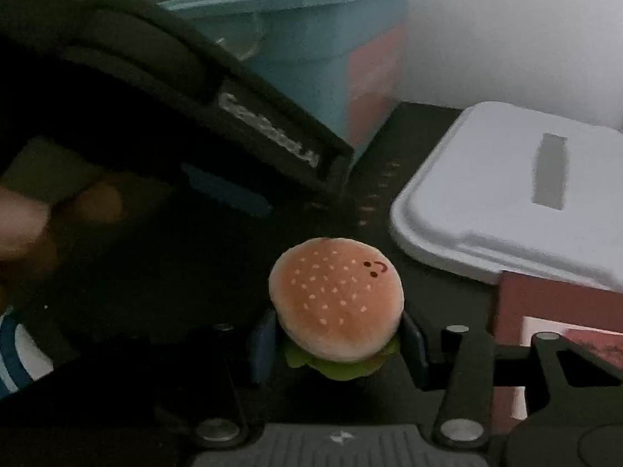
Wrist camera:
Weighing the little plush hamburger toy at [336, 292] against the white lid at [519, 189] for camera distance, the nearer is the little plush hamburger toy.
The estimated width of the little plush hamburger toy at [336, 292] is 38 mm.
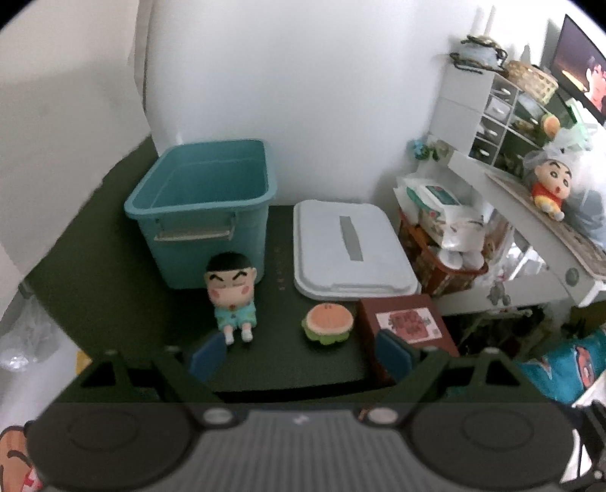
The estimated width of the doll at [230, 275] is 53 mm.
